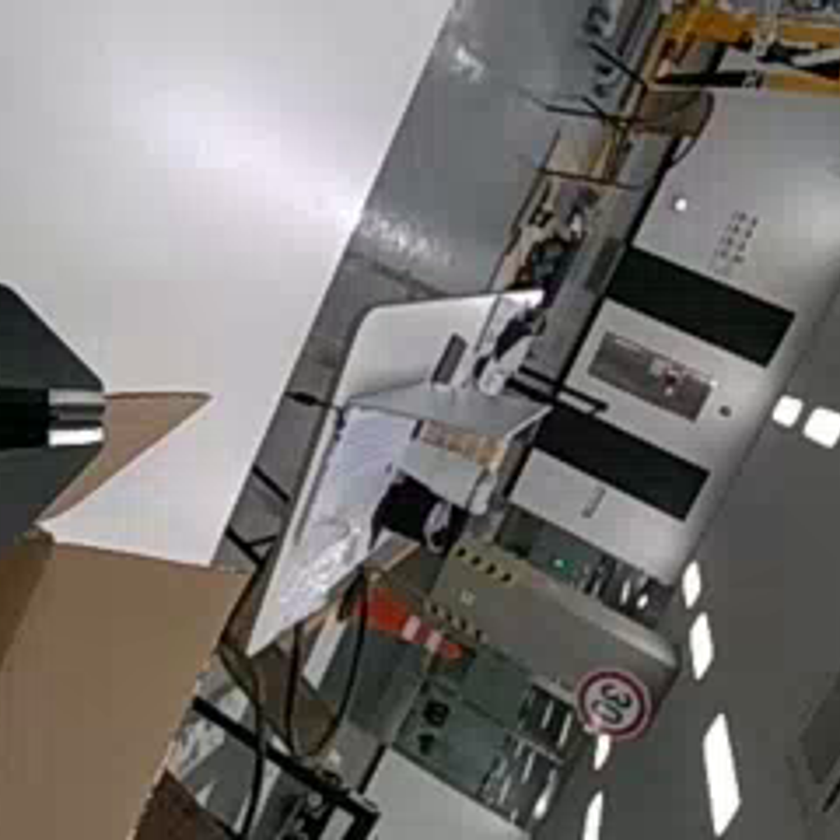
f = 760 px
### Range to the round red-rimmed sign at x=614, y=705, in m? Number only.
4.701

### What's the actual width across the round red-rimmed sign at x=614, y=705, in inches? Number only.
16.7

